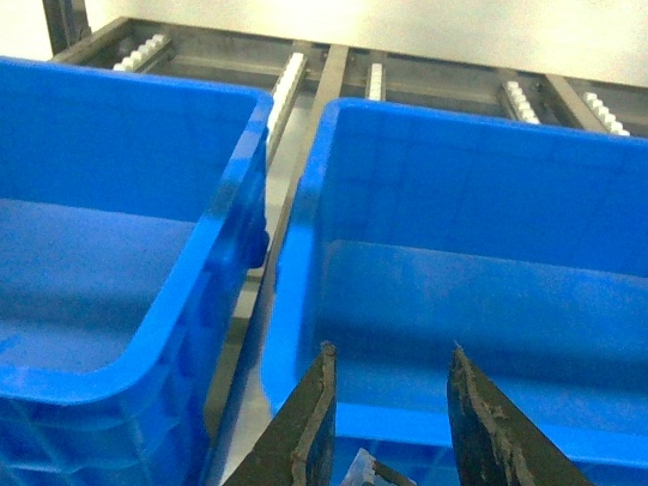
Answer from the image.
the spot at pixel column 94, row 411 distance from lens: 8.1 inches
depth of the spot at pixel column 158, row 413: 9.7 inches
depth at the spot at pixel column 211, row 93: 17.1 inches
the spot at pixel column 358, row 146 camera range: 17.9 inches
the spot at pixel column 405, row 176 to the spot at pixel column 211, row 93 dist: 7.6 inches
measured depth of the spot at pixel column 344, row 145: 17.8 inches
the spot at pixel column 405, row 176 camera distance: 18.5 inches
